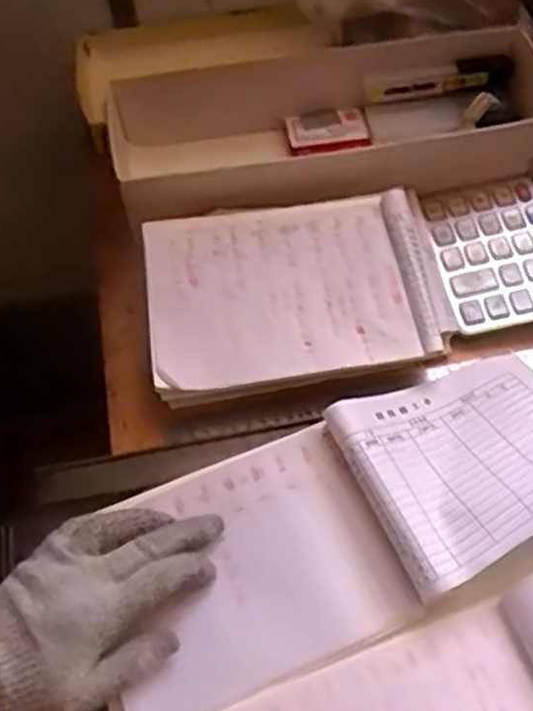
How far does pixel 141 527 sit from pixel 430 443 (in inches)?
7.49

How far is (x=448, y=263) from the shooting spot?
589 millimetres

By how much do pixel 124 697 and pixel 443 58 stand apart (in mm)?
543

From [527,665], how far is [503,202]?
1.142ft

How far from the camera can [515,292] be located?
0.570 meters

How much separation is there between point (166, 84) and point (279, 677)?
45.5 cm

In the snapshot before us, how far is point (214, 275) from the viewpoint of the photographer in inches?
22.20

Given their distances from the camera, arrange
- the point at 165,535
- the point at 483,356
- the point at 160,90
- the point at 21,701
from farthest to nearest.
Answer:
the point at 160,90 → the point at 483,356 → the point at 165,535 → the point at 21,701

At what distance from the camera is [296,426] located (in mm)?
534

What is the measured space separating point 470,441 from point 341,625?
14.5 centimetres

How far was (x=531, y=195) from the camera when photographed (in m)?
0.612

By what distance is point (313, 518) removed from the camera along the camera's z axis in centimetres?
49.1

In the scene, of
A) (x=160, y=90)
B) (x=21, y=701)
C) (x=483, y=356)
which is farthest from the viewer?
(x=160, y=90)

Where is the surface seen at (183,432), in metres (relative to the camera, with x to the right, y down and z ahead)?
(-0.057, 0.053, 0.547)

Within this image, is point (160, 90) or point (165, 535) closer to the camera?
point (165, 535)

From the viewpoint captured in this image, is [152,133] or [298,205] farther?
[152,133]

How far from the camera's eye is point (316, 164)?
56.8cm

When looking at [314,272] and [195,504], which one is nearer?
[195,504]

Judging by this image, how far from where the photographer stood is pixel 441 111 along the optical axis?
0.681 metres

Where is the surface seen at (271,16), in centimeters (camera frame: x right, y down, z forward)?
(0.6, -30.5, 70.2)

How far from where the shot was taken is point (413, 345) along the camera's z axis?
0.532m

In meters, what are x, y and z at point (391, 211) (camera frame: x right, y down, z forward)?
(0.093, -0.107, 0.572)
